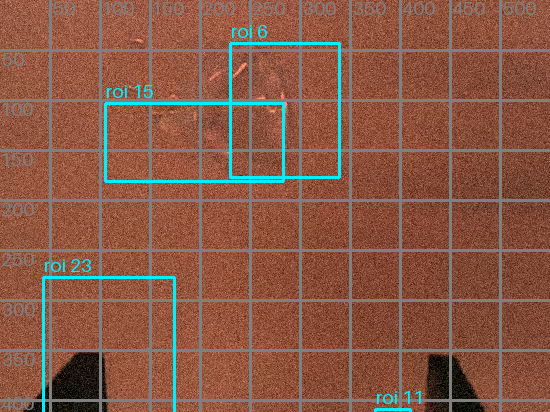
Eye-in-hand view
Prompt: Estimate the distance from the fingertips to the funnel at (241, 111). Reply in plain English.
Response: The funnel at (241, 111) is 0.391 metres away.

